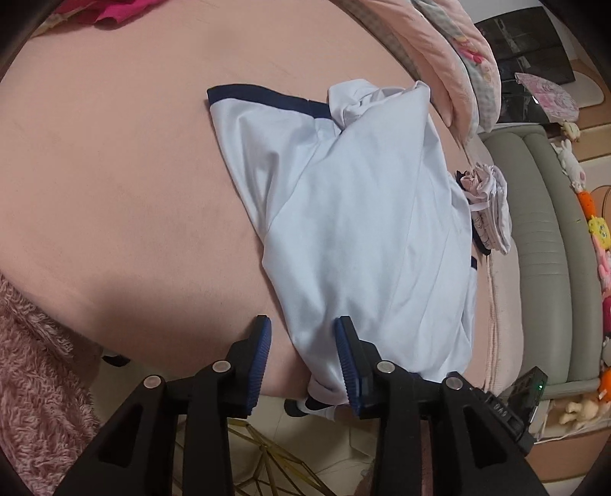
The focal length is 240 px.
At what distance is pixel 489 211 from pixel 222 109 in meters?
0.520

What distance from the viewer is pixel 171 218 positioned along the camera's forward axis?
10.7 centimetres

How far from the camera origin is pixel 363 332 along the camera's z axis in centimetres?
12.7

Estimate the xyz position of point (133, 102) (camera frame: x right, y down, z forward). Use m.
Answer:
(-0.108, -0.101, 0.093)

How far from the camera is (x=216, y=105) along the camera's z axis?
0.120 metres

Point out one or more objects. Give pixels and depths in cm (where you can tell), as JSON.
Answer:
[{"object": "light blue shirt", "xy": [362, 229], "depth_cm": 13.2}, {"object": "bed", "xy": [95, 190]}]

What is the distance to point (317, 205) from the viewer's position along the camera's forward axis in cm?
13.1

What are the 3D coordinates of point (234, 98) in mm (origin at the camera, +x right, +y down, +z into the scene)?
(-46, -107, 123)

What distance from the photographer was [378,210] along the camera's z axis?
137 mm

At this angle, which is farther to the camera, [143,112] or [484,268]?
[484,268]

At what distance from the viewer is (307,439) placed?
1.910 ft

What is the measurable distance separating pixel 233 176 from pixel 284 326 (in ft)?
0.309

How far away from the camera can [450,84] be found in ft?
1.499

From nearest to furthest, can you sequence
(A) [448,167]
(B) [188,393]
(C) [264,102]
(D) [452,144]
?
(B) [188,393] < (C) [264,102] < (A) [448,167] < (D) [452,144]

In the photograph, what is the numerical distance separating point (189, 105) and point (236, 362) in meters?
0.154

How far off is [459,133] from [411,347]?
0.846 m

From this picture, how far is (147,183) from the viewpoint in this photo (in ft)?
0.327

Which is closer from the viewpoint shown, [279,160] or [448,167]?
[279,160]
